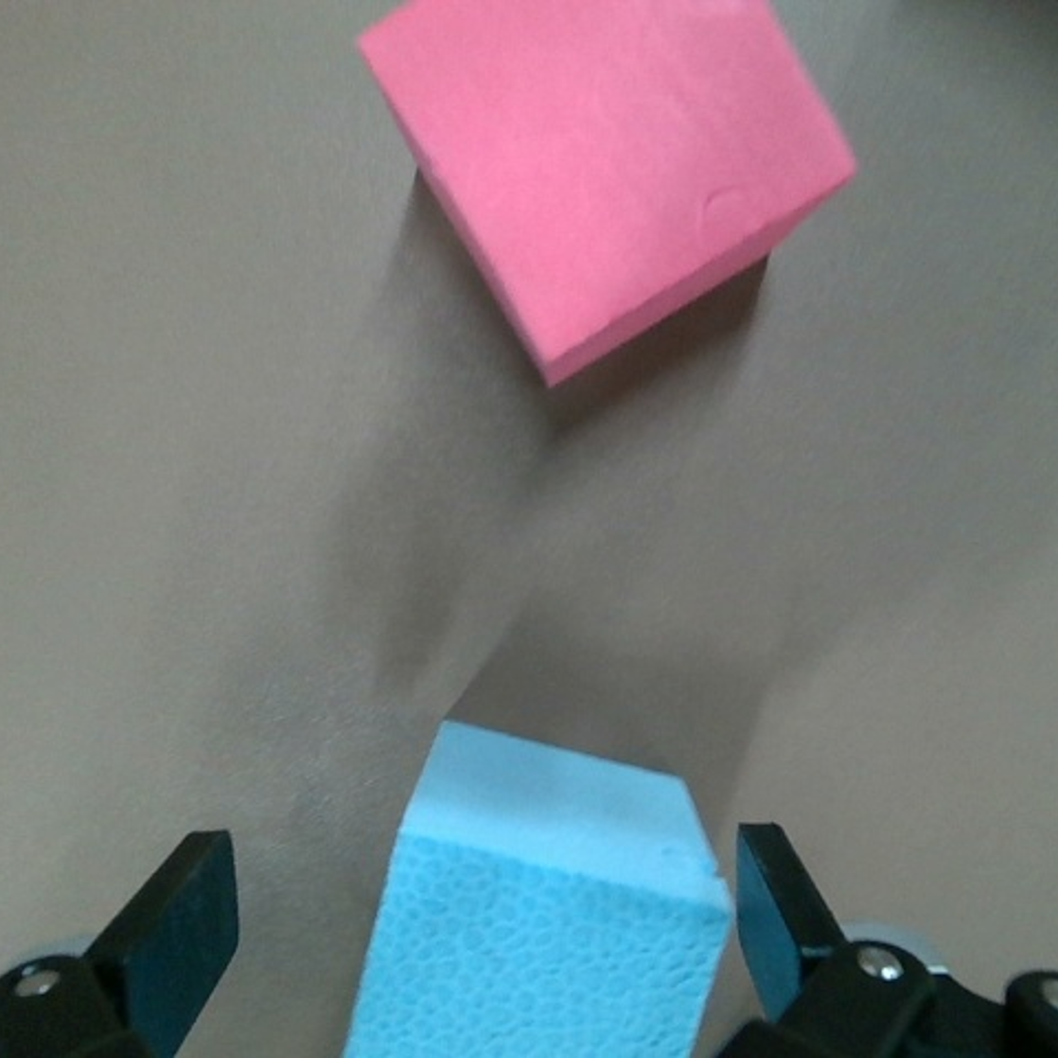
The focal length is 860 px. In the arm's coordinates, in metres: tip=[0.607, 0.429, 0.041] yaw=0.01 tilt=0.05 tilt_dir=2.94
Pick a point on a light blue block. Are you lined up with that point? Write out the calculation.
Light blue block: pixel (554, 915)
Where the gripper would land: (486, 842)
Offset right in the image ≈ 0.013 m
Offset up in the image ≈ -0.005 m
Image right, in the arm's axes = (cos(yaw), sin(yaw)) = (cos(0.01), sin(0.01)) = (1.000, 0.010)
Image up, in the arm's axes = (-sin(yaw), cos(yaw)) = (-0.010, 1.000)
Move = offset right × image right + offset up × image up = 0.013 × (1.000, 0.010) + (-0.005) × (-0.010, 1.000) = (0.013, -0.005) m
Target = tip + move = (0.607, 0.429) + (0.013, -0.005) = (0.620, 0.424) m
Length of the move = √(0.013² + (-0.005)²) = 0.014 m
Lined up (within 0.02 m)? 0.014 < 0.02, so yes
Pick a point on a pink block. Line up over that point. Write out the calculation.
Pink block: pixel (618, 153)
Where the gripper would land: (486, 842)
Offset right in the image ≈ 0.024 m
Offset up in the image ≈ 0.122 m
Image right, in the arm's axes = (cos(yaw), sin(yaw)) = (cos(0.01), sin(0.01)) = (1.000, 0.010)
Image up, in the arm's axes = (-sin(yaw), cos(yaw)) = (-0.010, 1.000)
Move = offset right × image right + offset up × image up = 0.024 × (1.000, 0.010) + 0.122 × (-0.010, 1.000) = (0.023, 0.122) m
Target = tip + move = (0.607, 0.429) + (0.023, 0.122) = (0.630, 0.551) m
Length of the move = √(0.023² + 0.122²) = 0.124 m
Lined up before moving (within 0.02 m)? 0.124 ≥ 0.02, so no
